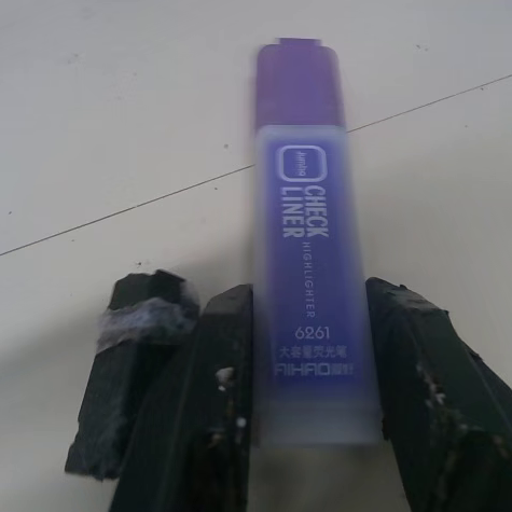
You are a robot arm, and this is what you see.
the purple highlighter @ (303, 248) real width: 2.2 cm.
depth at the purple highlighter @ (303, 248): 9.2 cm.
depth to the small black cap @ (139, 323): 8.2 cm.
